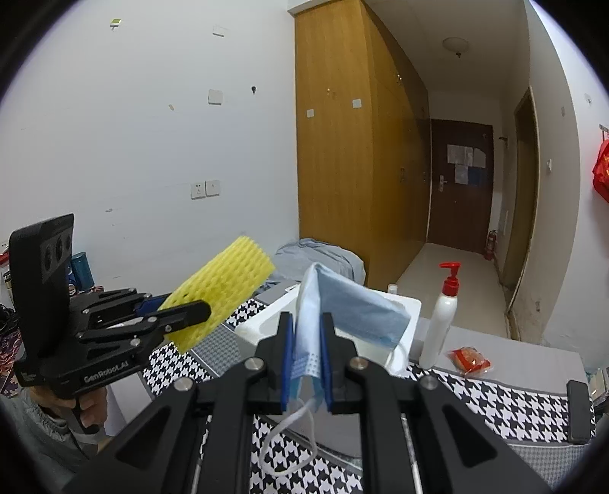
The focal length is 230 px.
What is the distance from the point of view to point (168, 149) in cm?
89.0

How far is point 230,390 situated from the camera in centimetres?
6.4

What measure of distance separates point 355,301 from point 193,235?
115.7 cm

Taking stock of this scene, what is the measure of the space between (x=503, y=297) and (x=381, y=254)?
5.232 feet

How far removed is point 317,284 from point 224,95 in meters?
1.360

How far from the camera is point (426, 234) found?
3.455m

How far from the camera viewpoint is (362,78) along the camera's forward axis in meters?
1.101

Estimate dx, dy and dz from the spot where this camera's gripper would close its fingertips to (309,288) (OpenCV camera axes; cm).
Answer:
(0.2, -1.9, 0.7)

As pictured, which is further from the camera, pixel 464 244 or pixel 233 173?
pixel 464 244

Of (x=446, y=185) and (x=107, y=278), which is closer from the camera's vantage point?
(x=107, y=278)

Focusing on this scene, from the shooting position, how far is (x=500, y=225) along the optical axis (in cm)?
246.3

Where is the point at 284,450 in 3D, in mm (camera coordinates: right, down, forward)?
(-28, 257, 233)

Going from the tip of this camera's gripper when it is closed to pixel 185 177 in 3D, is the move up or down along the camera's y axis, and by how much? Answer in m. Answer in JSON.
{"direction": "up", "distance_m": 0.442}

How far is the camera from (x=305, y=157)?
1.563m

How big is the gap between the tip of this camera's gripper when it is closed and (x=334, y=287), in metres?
0.033

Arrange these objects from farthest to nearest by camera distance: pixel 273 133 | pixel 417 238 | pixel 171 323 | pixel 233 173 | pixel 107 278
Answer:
pixel 417 238, pixel 273 133, pixel 233 173, pixel 107 278, pixel 171 323

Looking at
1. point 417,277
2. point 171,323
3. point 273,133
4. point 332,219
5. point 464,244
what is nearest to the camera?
point 171,323

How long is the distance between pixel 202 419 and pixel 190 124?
4.149ft

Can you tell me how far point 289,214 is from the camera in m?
1.670

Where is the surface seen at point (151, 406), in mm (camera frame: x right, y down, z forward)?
(-50, 48, 52)

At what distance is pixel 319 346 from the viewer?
0.335ft

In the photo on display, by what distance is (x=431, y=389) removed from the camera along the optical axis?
0.199 feet

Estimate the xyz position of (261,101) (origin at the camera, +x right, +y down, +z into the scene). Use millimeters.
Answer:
(-278, -1000, 1220)

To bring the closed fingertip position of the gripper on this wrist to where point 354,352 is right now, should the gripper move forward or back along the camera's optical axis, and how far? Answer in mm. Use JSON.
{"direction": "back", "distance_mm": 41}

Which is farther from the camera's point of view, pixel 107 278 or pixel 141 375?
pixel 107 278

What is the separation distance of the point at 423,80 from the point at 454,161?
133.4 cm
